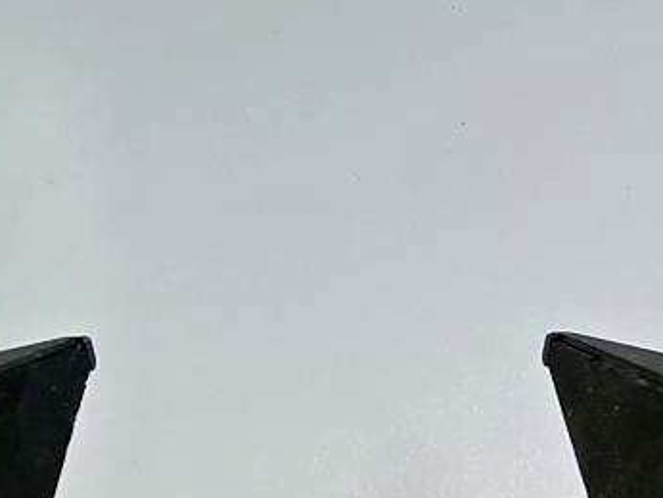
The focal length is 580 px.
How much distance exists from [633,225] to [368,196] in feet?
0.298

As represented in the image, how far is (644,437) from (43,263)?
0.217 m

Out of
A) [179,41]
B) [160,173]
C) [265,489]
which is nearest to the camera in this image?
[265,489]

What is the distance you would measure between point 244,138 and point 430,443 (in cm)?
16.2

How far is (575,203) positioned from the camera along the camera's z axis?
0.696 ft

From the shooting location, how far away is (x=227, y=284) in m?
0.206

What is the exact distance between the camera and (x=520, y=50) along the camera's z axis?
28.1 centimetres

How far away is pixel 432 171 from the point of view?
0.233 m

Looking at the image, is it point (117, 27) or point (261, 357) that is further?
point (117, 27)

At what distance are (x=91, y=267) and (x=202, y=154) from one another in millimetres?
72

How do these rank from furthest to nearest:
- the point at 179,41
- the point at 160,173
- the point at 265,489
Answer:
the point at 179,41 > the point at 160,173 > the point at 265,489

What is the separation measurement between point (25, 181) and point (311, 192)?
0.134 meters

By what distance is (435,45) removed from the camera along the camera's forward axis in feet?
0.962

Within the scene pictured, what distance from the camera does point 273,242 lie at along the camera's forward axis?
8.56 inches

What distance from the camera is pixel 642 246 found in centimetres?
19.6

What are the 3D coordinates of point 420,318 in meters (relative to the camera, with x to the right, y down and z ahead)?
(0.029, 0.023, 0.186)

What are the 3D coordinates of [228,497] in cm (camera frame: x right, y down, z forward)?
(-2.8, 6.8, 15.3)

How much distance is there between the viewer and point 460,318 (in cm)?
18.5

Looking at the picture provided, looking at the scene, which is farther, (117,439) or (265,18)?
(265,18)

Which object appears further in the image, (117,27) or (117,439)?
(117,27)

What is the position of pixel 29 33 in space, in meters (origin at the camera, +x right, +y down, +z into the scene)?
(-0.182, -0.129, 0.362)

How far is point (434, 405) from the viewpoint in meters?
0.165

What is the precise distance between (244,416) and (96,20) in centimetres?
29.1
